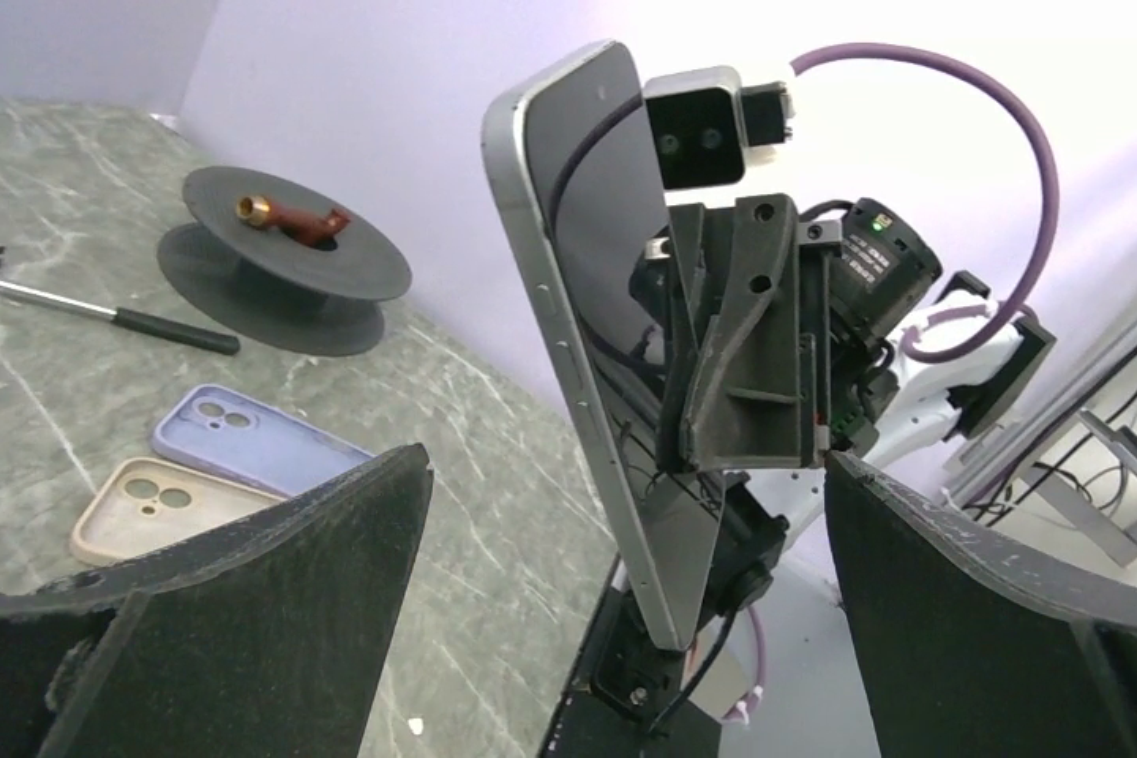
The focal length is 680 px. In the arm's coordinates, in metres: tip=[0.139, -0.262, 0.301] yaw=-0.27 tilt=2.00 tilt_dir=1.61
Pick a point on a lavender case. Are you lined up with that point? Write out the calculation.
Lavender case: pixel (228, 435)
Going straight down, the gripper lands at: (624, 463)
Offset right in the picture: about -0.166 m
Offset up in the picture: about 0.282 m
Picture right, in the arm's axes = (cos(yaw), sin(yaw)) = (cos(-0.27), sin(-0.27)) = (0.964, -0.267)
Picture up, in the arm's axes = (-sin(yaw), cos(yaw)) = (0.267, 0.964)
Move = offset right * picture right + offset up * picture up = -0.166 * (0.964, -0.267) + 0.282 * (0.267, 0.964) = (-0.085, 0.316) m
New position = tip + move = (0.139, -0.262) + (-0.085, 0.316) = (0.054, 0.054) m
Distance to move = sqrt((-0.085)^2 + 0.316^2) = 0.327 m
Lined up (within 0.02 m)? 0.327 >= 0.02, so no
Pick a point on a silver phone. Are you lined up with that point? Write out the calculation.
Silver phone: pixel (544, 119)
Going straight down, the gripper lands at: (624, 463)
Offset right in the picture: about -0.050 m
Offset up in the picture: about -0.007 m, ignoring height (the point only appears above the landing spot because of the viewpoint)
Picture right, in the arm's axes = (cos(yaw), sin(yaw)) = (cos(-0.27), sin(-0.27)) = (0.964, -0.267)
Picture up, in the arm's axes = (-sin(yaw), cos(yaw)) = (0.267, 0.964)
Move = offset right * picture right + offset up * picture up = -0.050 * (0.964, -0.267) + (-0.007) * (0.267, 0.964) = (-0.050, 0.007) m
New position = tip + move = (0.139, -0.262) + (-0.050, 0.007) = (0.089, -0.255) m
Distance to move = sqrt((-0.050)^2 + 0.007^2) = 0.050 m
Lined up (within 0.02 m)? 0.050 >= 0.02, so no
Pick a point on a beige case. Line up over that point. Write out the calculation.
Beige case: pixel (158, 504)
Going straight down, the gripper lands at: (624, 463)
Offset right in the picture: about -0.160 m
Offset up in the picture: about 0.206 m, ignoring height (the point only appears below the landing spot because of the viewpoint)
Picture right, in the arm's axes = (cos(yaw), sin(yaw)) = (cos(-0.27), sin(-0.27)) = (0.964, -0.267)
Picture up, in the arm's axes = (-sin(yaw), cos(yaw)) = (0.267, 0.964)
Move = offset right * picture right + offset up * picture up = -0.160 * (0.964, -0.267) + 0.206 * (0.267, 0.964) = (-0.099, 0.241) m
New position = tip + move = (0.139, -0.262) + (-0.099, 0.241) = (0.040, -0.021) m
Distance to move = sqrt((-0.099)^2 + 0.241^2) = 0.261 m
Lined up to begin with (within 0.02 m)? 0.261 >= 0.02, so no
